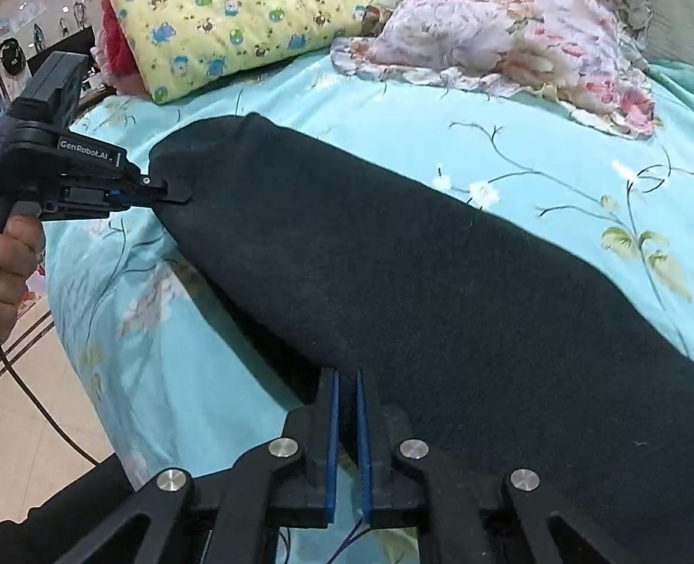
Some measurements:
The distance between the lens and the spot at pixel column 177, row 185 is 26 cm.
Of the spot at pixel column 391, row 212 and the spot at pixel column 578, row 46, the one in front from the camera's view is the spot at pixel column 391, row 212.
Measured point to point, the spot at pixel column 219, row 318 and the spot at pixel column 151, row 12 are 49 cm apart.
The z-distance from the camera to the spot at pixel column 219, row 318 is 20 cm.
